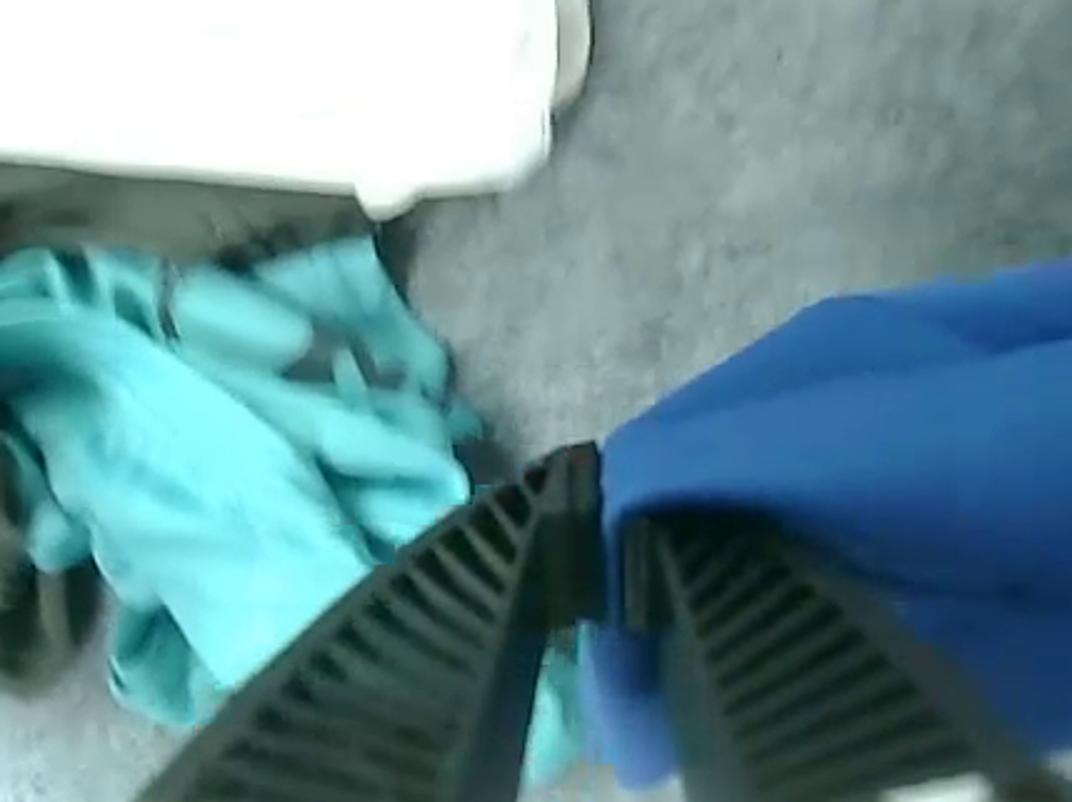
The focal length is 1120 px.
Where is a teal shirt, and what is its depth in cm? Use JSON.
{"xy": [228, 435], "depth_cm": 28.8}
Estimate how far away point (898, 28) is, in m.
0.309
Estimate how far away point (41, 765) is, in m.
0.347
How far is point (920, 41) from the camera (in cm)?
30.7
